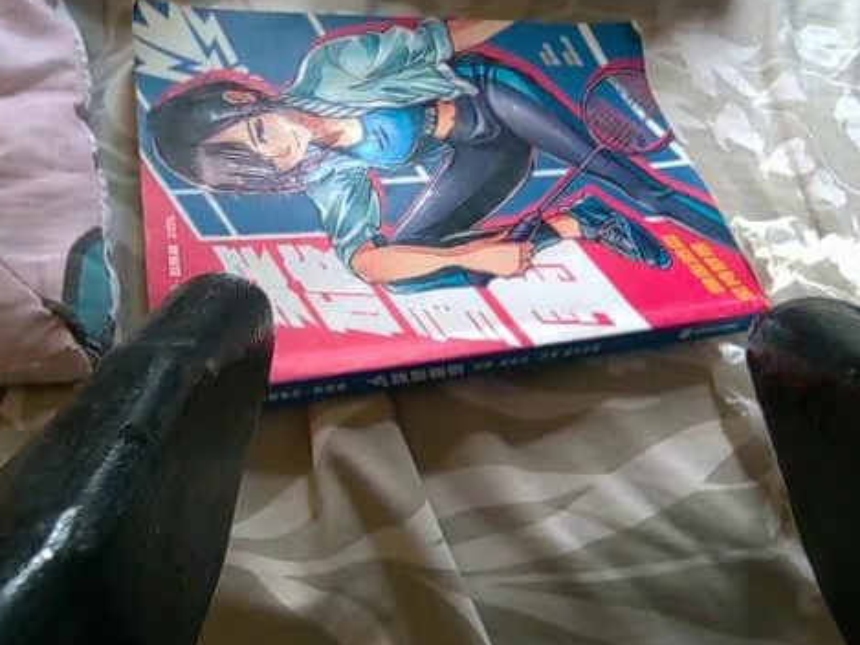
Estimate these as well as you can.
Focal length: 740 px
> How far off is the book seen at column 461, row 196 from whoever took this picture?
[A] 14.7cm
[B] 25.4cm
[B]
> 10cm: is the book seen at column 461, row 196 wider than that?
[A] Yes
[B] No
[A]
